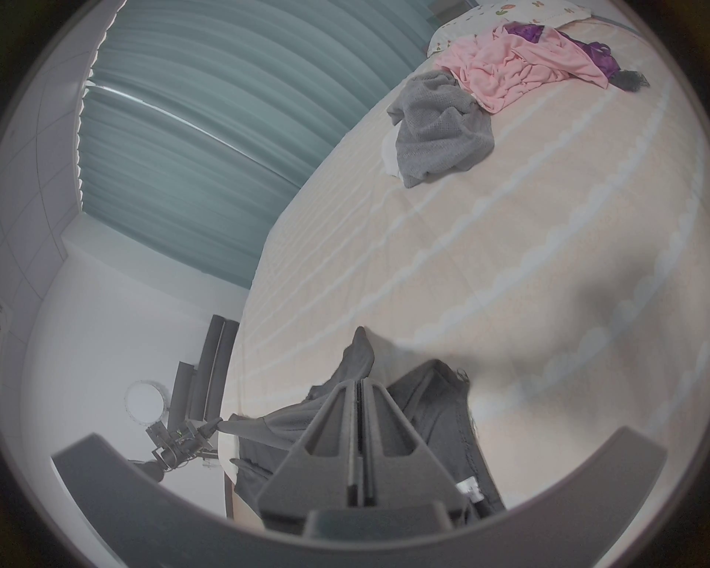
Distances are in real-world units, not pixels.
distance from the spot at 301,208 to the spot at 478,238 is roughly 792 mm
distance from the spot at 269,275 to the spot at 308,312 is roughly 461 mm
distance from the spot at 448,156 to the spot at 204,315 is roughly 2571 mm
Given the spot at 204,315 and the spot at 448,156, the farther one from the lens is the spot at 204,315.
Of the spot at 478,238 and the spot at 301,208, the one in front from the camera's view is the spot at 478,238.
